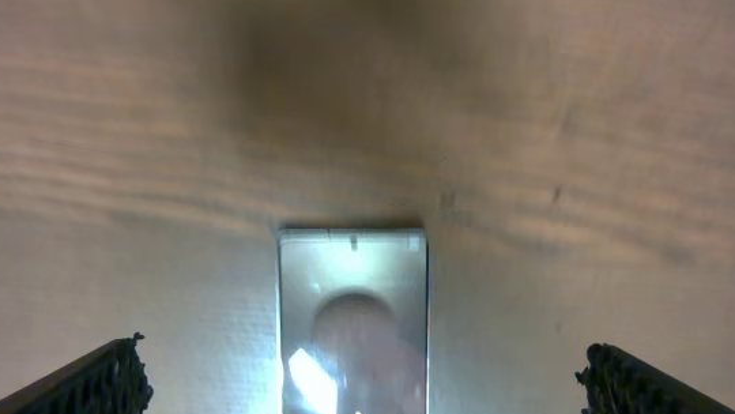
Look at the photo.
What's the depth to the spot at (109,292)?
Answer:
22.9 centimetres
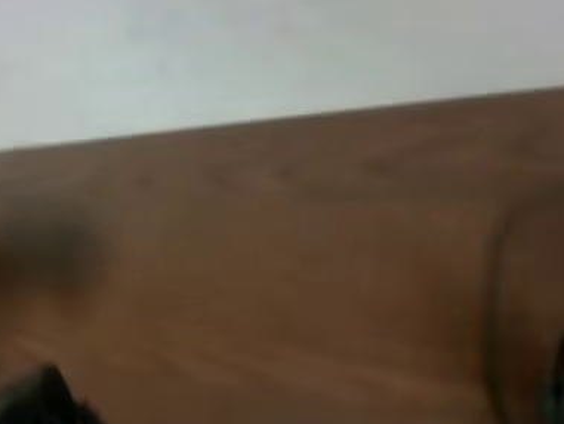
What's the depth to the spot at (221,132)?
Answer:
64.3 centimetres
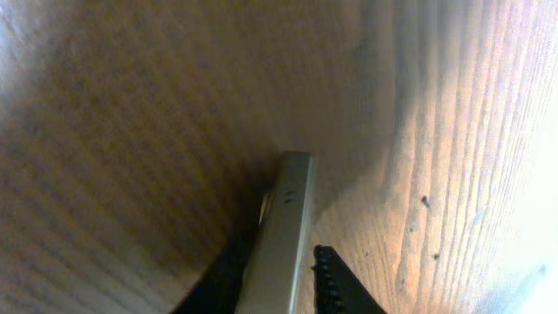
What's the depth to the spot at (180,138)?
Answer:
7.4 centimetres
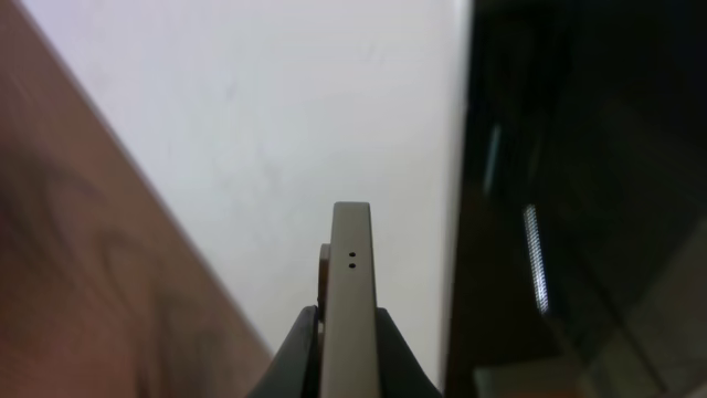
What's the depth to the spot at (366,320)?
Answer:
7.9 centimetres
